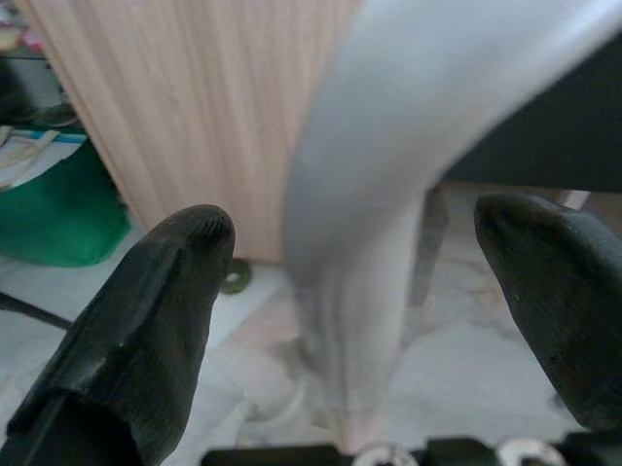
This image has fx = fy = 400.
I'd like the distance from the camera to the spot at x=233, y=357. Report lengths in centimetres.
about 82.0 cm
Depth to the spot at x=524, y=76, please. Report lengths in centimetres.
about 6.7 cm
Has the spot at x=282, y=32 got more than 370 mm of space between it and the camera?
yes
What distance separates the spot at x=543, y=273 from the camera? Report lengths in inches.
about 3.1 in
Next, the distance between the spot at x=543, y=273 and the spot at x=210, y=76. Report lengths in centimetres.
about 56.9 cm
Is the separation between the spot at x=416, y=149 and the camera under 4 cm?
no
